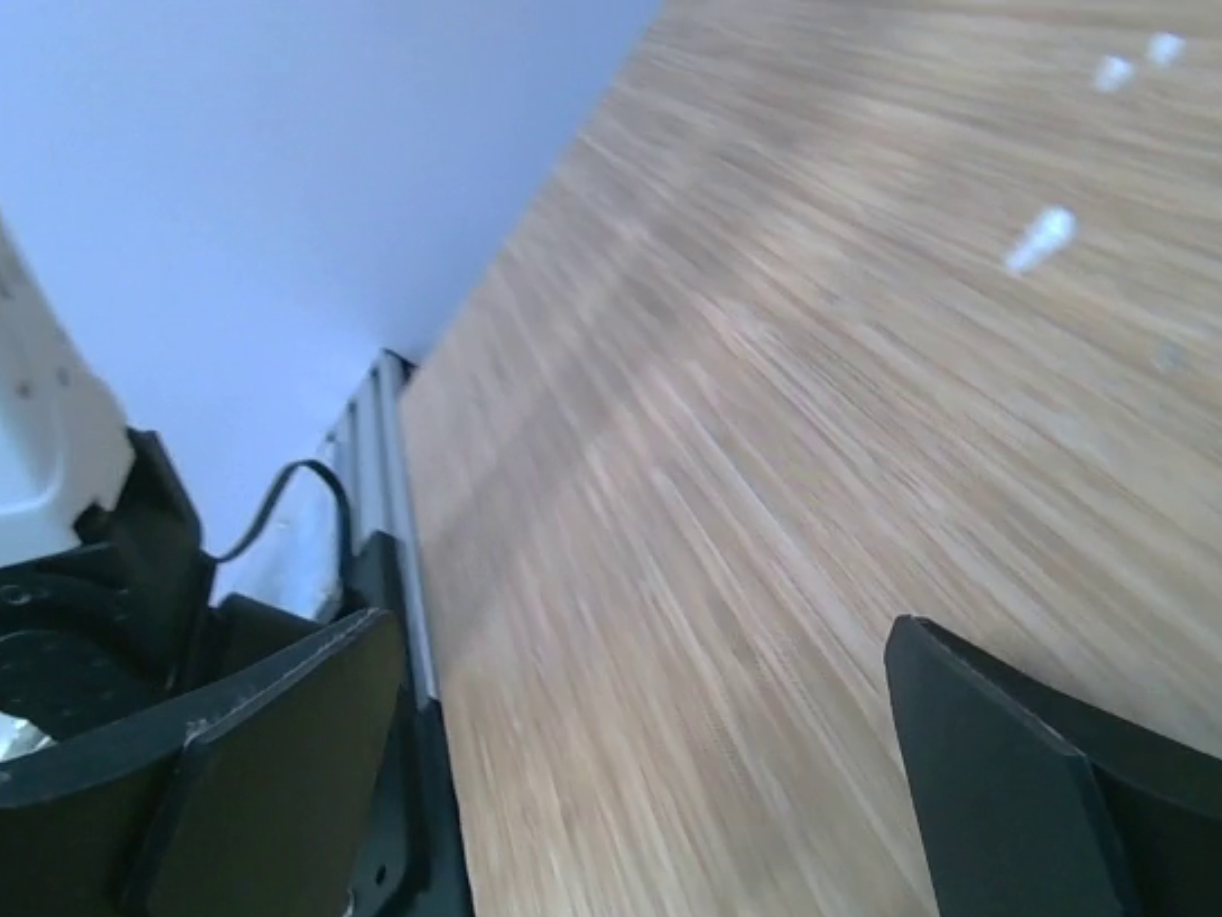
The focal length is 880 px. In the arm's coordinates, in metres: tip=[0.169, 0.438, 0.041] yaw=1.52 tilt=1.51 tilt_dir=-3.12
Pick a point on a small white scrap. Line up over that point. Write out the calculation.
Small white scrap: pixel (1054, 225)
Spot straight below the gripper: (816, 719)
Offset right in the image ≈ 0.074 m
Offset up in the image ≈ 0.084 m
Image right, in the arm's axes = (cos(yaw), sin(yaw)) = (cos(1.52), sin(1.52)) = (0.051, 0.999)
Image up, in the arm's axes = (-sin(yaw), cos(yaw)) = (-0.999, 0.051)
Move = offset right × image right + offset up × image up = 0.074 × (0.051, 0.999) + 0.084 × (-0.999, 0.051) = (-0.080, 0.078) m
Goal = tip + move = (0.169, 0.438) + (-0.080, 0.078) = (0.089, 0.516) m
Length of the move = √((-0.080)² + 0.078²) = 0.112 m
Already lined up (within 0.02 m)? 0.112 ≥ 0.02, so no
